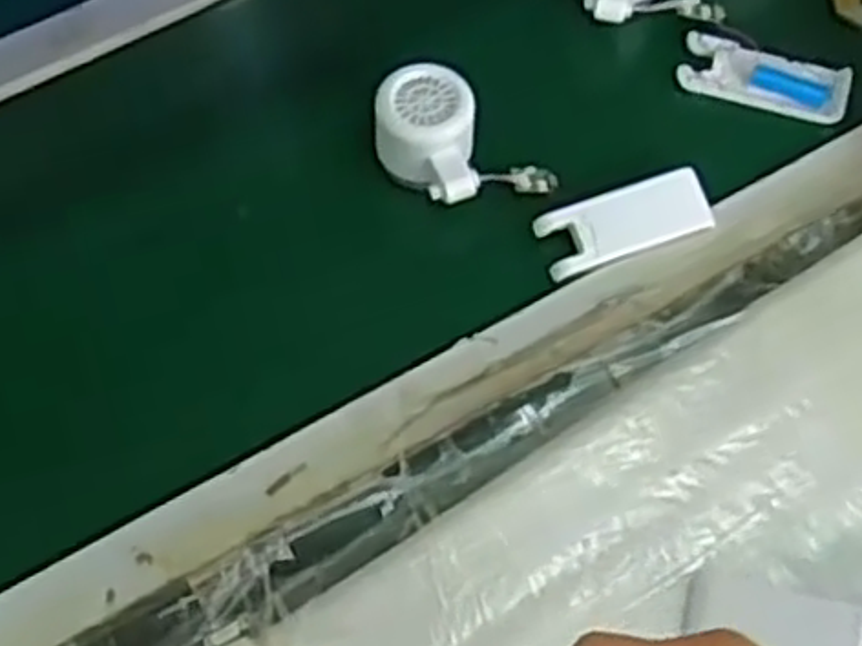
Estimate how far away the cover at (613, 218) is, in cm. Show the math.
Endpoints: (536, 238), (699, 178)
Physical size ≈ 10.3 cm
Apparent size = √((699 - 536)² + (238 - 178)²) = 174 px
Focal length ≈ 1160 px
Depth = focal length × physical size / apparent size = 1160 × 10.3 / 174 = 68.7 cm
